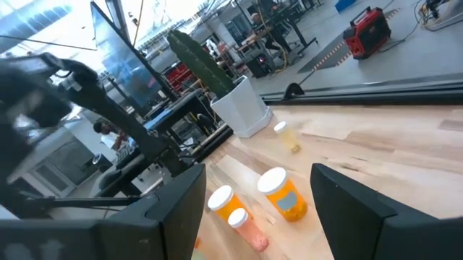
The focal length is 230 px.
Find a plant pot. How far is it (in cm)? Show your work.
Pixel: (241, 109)
Opposite edges: (229, 92), (260, 129)
Size in pixels = sqrt((260 - 229)^2 + (129 - 92)^2) = 48 px
True size: about 14.0 cm
Depth = focal length * true size / size in pixels = 230 * 14.0 / 48 = 67.1 cm
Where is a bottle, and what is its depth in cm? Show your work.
Pixel: (240, 221)
Opposite edges: (232, 212), (267, 246)
Size in pixels = sqrt((267 - 232)^2 + (246 - 212)^2) = 49 px
True size: about 6.8 cm
Depth = focal length * true size / size in pixels = 230 * 6.8 / 49 = 31.9 cm
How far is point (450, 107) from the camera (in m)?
0.313
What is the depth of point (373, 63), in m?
2.643
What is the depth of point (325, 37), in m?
4.495
